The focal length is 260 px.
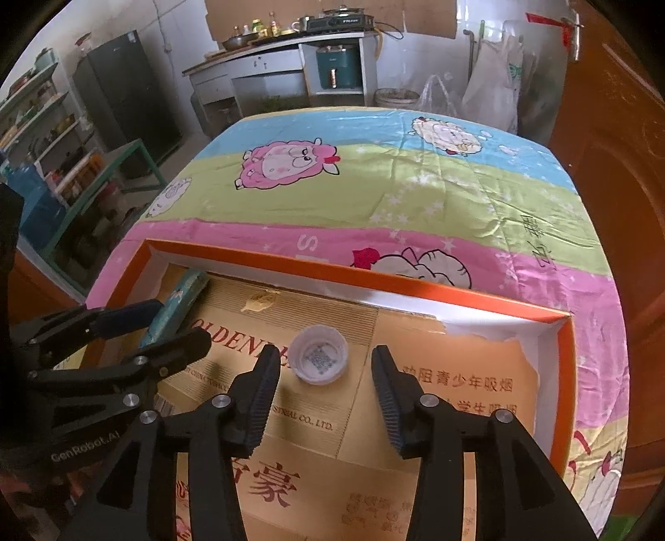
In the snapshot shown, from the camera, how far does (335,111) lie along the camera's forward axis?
32.5 centimetres

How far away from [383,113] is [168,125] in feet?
8.59

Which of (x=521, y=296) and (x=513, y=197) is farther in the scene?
(x=513, y=197)

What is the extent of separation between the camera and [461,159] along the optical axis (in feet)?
0.73

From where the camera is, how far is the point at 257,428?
74mm

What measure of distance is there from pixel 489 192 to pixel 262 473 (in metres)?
0.27

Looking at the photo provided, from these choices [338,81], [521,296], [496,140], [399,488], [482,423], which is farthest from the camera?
[338,81]

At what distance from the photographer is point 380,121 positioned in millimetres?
285

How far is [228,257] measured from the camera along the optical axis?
0.15 metres

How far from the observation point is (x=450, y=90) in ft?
2.55

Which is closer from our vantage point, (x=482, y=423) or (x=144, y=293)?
(x=482, y=423)

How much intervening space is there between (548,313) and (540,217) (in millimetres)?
134

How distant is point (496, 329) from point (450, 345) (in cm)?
3.0

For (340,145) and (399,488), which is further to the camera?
(340,145)

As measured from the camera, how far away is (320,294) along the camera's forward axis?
0.498ft

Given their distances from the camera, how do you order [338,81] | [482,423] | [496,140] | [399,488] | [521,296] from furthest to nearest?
[338,81]
[496,140]
[521,296]
[399,488]
[482,423]

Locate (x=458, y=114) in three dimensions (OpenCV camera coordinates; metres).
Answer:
(0.550, -0.719, 0.804)

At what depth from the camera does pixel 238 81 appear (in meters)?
1.18

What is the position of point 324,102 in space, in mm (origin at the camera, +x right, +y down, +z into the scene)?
(-18, -1081, 1241)

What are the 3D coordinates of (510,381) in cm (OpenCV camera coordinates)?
(10.0, 5.3, 10.7)

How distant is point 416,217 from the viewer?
0.18 meters

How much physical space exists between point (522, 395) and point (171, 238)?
0.30m

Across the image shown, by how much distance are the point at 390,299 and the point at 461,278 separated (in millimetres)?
58
